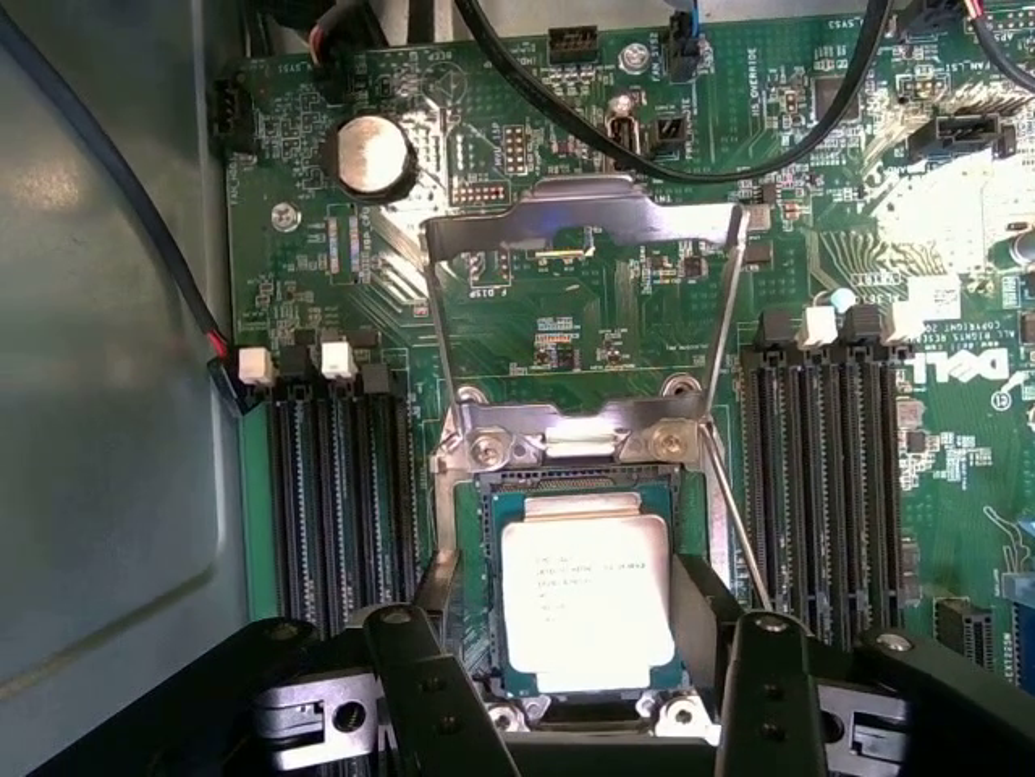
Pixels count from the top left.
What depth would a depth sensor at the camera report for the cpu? Roughly 0.156 m from the viewpoint.
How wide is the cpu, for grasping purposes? That'd be about 0.042 m.
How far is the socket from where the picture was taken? The socket sits about 0.167 m away.
